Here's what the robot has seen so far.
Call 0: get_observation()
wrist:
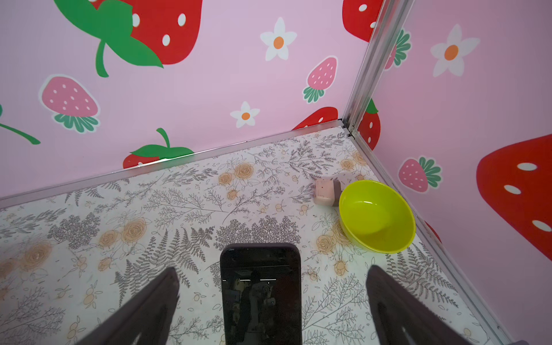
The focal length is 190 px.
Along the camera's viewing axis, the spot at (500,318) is 29.8cm out.
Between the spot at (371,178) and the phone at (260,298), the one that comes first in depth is the phone at (260,298).
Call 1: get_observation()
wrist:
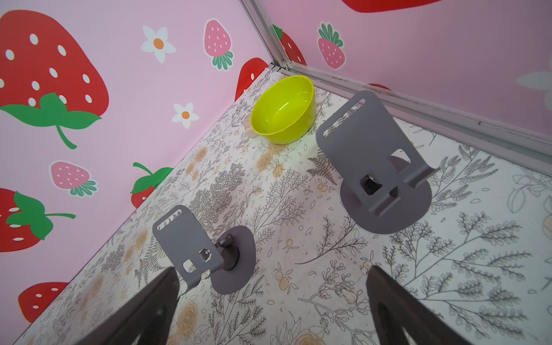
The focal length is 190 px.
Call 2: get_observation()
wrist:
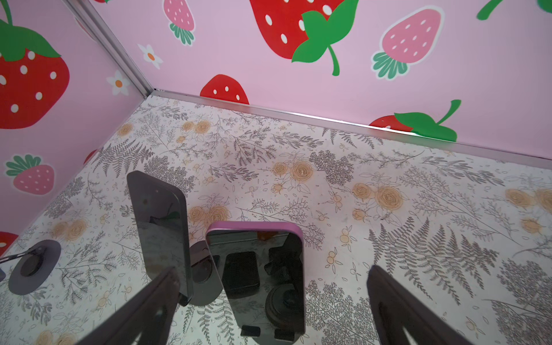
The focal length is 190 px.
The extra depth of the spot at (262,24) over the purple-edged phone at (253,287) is 17.5cm.
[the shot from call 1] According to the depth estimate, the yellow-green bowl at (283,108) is 34.9cm from the camera.
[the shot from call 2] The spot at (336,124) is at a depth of 41.4cm.
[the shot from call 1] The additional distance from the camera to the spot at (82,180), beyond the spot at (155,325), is 37.8cm.
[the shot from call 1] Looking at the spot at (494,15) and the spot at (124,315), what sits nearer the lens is the spot at (124,315).
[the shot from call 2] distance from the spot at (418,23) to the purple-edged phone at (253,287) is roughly 35.8cm
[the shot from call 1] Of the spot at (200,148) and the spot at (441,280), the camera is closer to the spot at (441,280).
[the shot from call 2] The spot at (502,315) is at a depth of 22.6cm.
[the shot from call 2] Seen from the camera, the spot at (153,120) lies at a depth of 50.1cm.
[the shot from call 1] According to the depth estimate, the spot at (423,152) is 20.9cm from the camera.
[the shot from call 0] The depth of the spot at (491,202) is 27.6cm.
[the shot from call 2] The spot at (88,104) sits 49.5cm from the camera.
